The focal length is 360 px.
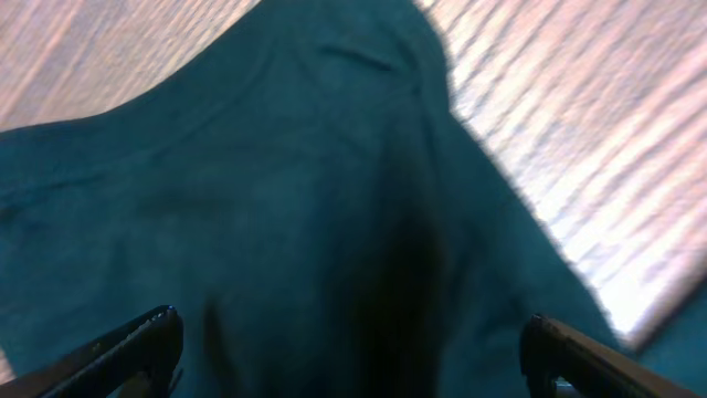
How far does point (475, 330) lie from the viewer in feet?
0.46

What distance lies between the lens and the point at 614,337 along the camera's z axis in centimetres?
13.3

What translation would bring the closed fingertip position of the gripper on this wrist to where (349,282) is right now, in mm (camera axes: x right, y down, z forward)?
(-1, 0, 53)

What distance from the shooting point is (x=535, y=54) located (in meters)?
0.14

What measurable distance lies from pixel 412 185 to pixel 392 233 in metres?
0.02

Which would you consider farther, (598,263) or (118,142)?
(118,142)

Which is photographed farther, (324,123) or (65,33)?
(65,33)

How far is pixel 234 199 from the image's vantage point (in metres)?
0.16

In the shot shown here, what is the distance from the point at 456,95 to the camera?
0.478 ft

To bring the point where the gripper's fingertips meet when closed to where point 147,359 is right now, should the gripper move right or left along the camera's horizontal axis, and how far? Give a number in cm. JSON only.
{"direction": "left", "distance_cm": 4.6}

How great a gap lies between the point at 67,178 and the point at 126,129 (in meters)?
0.04

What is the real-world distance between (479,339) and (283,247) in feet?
0.29

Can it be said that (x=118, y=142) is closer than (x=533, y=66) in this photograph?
No

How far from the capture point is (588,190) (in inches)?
5.39

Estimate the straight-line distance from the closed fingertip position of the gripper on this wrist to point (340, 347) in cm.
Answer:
5.9

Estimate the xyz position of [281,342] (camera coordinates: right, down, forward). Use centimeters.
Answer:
(-3.1, 6.0, 15.1)

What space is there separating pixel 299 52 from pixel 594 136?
0.408 feet

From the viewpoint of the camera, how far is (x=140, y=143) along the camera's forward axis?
0.16 metres

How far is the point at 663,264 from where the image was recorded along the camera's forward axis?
0.432 feet

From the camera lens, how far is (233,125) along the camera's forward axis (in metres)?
0.16

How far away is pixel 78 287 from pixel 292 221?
10.7 cm

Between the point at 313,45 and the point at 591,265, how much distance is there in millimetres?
143

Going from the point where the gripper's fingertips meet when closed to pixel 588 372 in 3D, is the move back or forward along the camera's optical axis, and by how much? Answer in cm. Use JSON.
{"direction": "back", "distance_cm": 2.6}

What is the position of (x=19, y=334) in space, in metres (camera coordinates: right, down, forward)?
(-0.156, 0.063, 0.166)

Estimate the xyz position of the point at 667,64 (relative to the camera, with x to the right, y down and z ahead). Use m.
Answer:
(0.119, -0.051, 0.135)
